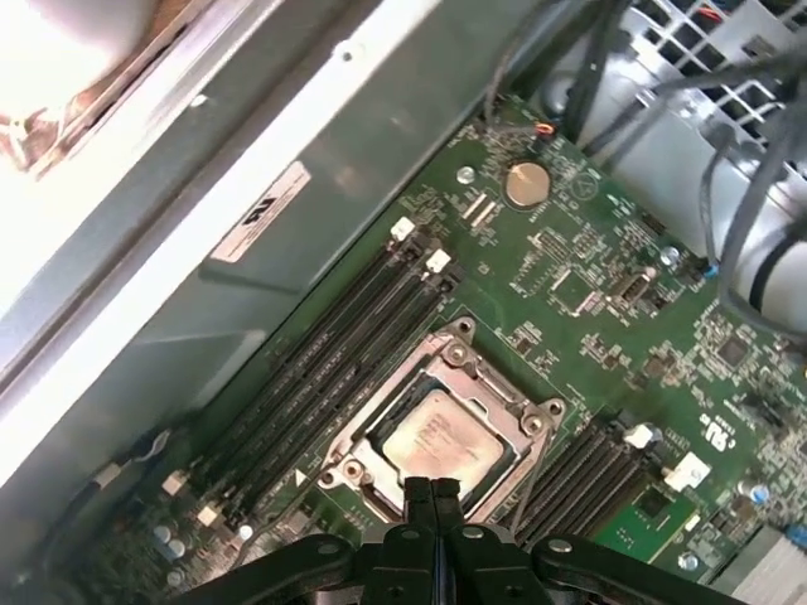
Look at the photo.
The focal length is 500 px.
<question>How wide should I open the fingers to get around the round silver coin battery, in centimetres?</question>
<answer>2.1 cm.</answer>
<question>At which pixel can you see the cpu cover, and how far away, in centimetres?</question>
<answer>(494, 395), 22.2 cm</answer>
